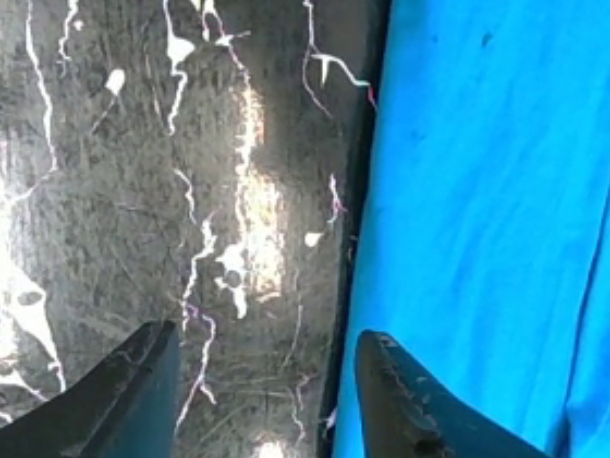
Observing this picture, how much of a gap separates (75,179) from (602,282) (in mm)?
254

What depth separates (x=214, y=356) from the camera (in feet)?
0.93

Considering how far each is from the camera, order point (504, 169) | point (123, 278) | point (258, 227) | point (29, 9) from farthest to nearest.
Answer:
1. point (504, 169)
2. point (258, 227)
3. point (123, 278)
4. point (29, 9)

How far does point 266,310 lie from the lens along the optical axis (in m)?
0.29

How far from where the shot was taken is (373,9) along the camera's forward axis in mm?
276

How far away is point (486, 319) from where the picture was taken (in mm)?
350

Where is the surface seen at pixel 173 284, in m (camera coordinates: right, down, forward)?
(-0.041, 0.017, 0.264)

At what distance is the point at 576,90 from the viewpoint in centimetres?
33.5

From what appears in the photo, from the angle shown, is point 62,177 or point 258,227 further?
point 258,227

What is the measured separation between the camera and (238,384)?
292mm

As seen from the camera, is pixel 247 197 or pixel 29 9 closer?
pixel 29 9

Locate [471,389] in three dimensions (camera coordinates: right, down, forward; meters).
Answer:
(0.070, 0.067, 0.358)

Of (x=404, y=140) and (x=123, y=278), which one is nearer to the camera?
(x=123, y=278)

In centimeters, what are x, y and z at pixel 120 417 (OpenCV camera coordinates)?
(-2.1, 2.2, 9.6)

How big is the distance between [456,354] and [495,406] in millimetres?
43

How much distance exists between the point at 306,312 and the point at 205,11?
11.1 centimetres

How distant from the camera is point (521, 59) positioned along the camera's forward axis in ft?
1.02

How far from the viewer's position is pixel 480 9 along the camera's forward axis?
0.29 metres

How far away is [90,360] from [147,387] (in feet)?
0.50

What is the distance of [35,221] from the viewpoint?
0.763 feet

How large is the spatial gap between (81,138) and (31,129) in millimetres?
14

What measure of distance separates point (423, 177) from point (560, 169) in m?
0.08

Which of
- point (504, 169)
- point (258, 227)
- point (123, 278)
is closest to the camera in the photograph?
point (123, 278)
